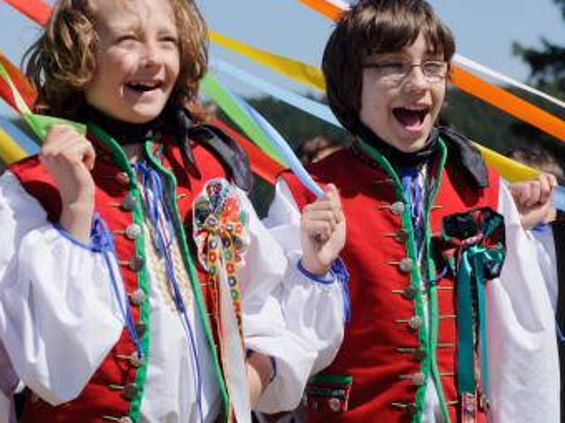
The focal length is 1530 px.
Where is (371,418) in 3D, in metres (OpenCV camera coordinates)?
(0.20, 0.46, 3.40)

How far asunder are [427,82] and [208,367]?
35.0 inches

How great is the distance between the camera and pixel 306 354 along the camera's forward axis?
331 cm

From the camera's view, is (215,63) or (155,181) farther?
(215,63)

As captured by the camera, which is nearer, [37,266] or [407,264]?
[37,266]

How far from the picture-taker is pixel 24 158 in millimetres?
3365

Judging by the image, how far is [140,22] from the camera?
3.21m

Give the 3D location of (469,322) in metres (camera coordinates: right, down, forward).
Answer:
(0.42, 0.25, 3.48)

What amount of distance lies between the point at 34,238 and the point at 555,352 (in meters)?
1.28

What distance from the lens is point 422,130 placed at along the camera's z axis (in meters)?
3.57

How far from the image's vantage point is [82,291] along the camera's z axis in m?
2.97

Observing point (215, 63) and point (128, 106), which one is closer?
point (128, 106)

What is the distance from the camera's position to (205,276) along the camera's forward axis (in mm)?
3222

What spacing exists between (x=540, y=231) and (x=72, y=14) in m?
1.38

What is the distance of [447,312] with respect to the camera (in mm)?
3518

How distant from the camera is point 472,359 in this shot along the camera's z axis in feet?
11.3

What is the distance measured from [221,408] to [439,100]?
921mm

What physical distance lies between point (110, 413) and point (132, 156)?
571 mm

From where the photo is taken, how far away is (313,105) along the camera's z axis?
13.2 feet

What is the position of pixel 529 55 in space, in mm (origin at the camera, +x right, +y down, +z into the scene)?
(3561, -2255, 22176)

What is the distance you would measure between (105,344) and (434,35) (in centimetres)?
115
